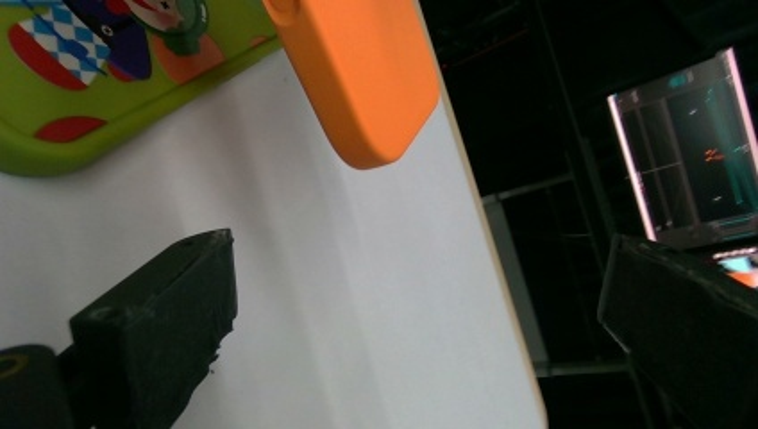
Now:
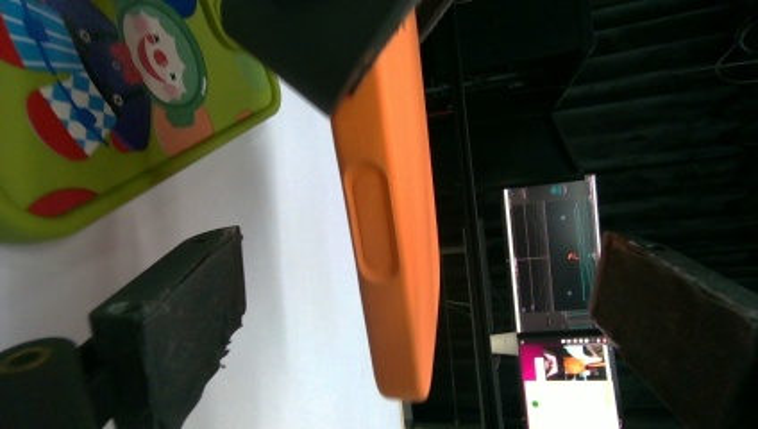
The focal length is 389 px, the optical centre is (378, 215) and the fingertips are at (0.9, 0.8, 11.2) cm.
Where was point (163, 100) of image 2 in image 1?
[159, 29]
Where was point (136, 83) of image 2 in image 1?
[124, 13]
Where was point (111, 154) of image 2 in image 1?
[112, 83]
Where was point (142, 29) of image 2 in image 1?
out of view
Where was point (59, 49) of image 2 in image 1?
out of view
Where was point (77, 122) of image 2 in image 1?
[68, 53]
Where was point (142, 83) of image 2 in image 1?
[130, 13]
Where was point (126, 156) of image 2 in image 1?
[129, 85]
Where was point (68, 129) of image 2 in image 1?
[60, 61]
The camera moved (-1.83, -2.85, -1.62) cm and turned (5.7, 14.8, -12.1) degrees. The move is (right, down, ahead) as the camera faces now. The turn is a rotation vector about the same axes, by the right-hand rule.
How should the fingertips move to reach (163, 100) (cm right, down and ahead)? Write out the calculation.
In image 1: (159, 29)
Lens distortion: small
With the camera's turn undone = (159, 29) rotated by (-5.7, -14.8, 12.1) degrees = (69, -13)
Disparity in y = -13 - 100 = -113 px
Pixels from centre = -13 - 215 = -228 px
Depth = (focal length · move down - pixels from centre · move ahead) / disparity = (389 · (-2.85) - (-228) · (-1.62)) / (-113) = (-1108.65 - 369.36) / (-113) = -1478.01 / (-113) = 13.1 cm
Right of the camera = (x - centre x) · depth / focal length = (163 - 378) · 13.1 / 389 = -7.2 cm
Down from the camera = (y - centre y) · depth / focal length = (100 - 215) · 13.1 / 389 = -3.9 cm
Offset = (right, down, depth) - fingertips = (-7.2, -3.9, 13.1) - (0.9, 0.8, 11.2) = (-8.1, -4.7, 1.9) cm
If I closed now, would that point be between the fingertips? no
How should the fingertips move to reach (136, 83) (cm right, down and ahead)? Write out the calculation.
In image 1: (124, 13)
Lens distortion: small
With the camera's turn undone = (124, 13) rotated by (-5.7, -14.8, 12.1) degrees = (29, -44)
Disparity in y = -44 - 83 = -127 px
Pixels from centre = -44 - 215 = -259 px
Depth = (focal length · move down - pixels from centre · move ahead) / disparity = (389 · (-2.85) - (-259) · (-1.62)) / (-127) = (-1108.65 - 419.58) / (-127) = -1528.23 / (-127) = 12.0 cm
Right of the camera = (x - centre x) · depth / focal length = (136 - 378) · 12.0 / 389 = -7.5 cm
Down from the camera = (y - centre y) · depth / focal length = (83 - 215) · 12.0 / 389 = -4.1 cm
Offset = (right, down, depth) - fingertips = (-7.5, -4.1, 12.0) - (0.9, 0.8, 11.2) = (-8.4, -4.9, 0.8) cm
If I closed now, would that point be between the fingertips? no
